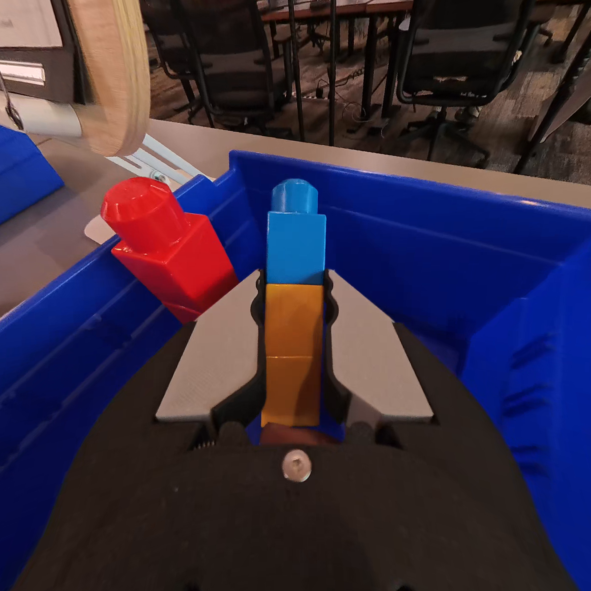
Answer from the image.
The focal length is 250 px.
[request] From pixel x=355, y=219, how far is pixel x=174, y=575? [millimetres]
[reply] 167
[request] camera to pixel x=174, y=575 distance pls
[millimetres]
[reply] 37
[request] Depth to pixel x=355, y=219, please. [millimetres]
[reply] 164
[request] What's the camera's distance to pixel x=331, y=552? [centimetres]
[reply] 4.0
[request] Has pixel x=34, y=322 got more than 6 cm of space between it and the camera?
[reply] yes
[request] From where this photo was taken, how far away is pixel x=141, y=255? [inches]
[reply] 4.0
